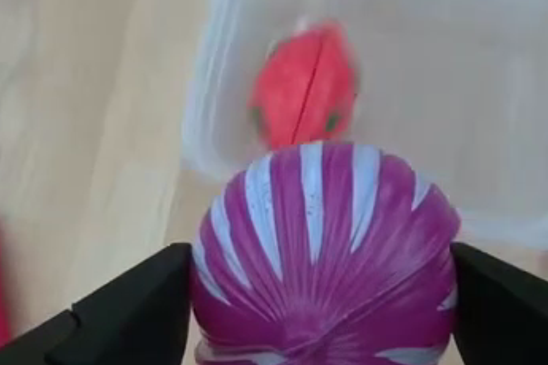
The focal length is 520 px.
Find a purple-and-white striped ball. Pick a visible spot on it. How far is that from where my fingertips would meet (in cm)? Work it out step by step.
Where the fingertips would meet: pixel (323, 271), depth ≈ 11.0 cm
Purple-and-white striped ball: pixel (323, 286), depth ≈ 8.5 cm
Forward = object depth - fingertip depth = 8.5 - 11.0 = -2.5 cm
Right of the fingertips ≈ -0.2 cm
Down from the fingertips ≈ -0.2 cm
Distance = √(forward² + right² + down²) = √((-2.5)² + (-0.2)² + (-0.2)²) = 2.5 cm
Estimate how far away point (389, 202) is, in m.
0.09
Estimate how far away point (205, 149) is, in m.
0.27
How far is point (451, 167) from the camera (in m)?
0.26
